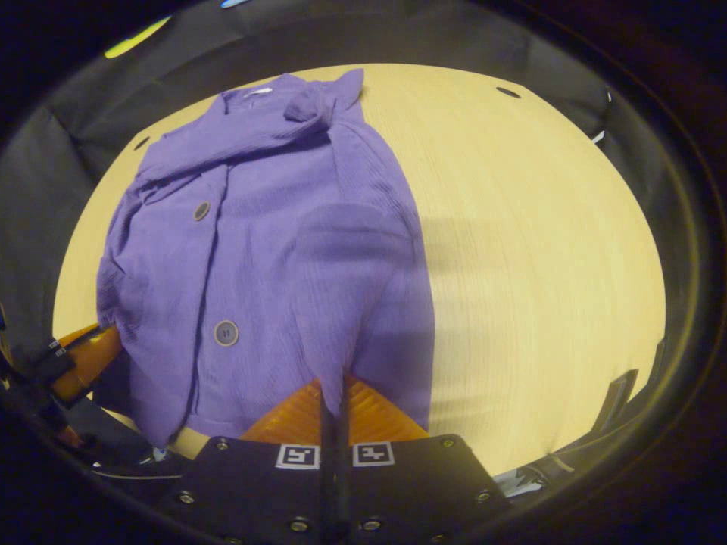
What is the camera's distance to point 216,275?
0.540 ft

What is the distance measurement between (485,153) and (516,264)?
145 mm

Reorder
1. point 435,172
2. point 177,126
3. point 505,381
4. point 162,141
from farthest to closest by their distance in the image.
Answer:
point 177,126 → point 162,141 → point 435,172 → point 505,381

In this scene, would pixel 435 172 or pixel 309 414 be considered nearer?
pixel 309 414

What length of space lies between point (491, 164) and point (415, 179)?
0.092 metres

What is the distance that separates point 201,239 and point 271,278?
0.281 feet

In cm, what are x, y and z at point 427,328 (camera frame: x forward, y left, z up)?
(14.5, -4.1, -3.9)

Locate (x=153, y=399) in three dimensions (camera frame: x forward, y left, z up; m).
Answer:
(0.122, 0.177, -0.126)

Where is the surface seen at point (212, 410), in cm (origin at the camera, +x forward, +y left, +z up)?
(12.7, 10.9, -11.8)

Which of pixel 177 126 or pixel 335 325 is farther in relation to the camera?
pixel 177 126

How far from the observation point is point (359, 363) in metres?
0.136

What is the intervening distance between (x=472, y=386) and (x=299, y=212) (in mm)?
191

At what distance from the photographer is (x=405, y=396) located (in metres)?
0.129

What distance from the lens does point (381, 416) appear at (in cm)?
9.4

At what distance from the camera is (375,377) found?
0.133 meters

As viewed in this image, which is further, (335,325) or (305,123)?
(305,123)

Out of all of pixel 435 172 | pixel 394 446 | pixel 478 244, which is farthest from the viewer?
pixel 435 172

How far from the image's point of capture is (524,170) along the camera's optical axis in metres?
0.197

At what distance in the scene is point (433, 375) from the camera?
13.7 cm

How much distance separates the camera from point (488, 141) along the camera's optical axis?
216mm

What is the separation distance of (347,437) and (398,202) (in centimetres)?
16.1

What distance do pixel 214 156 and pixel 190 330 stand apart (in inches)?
7.79

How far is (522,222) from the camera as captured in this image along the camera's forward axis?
6.85 inches
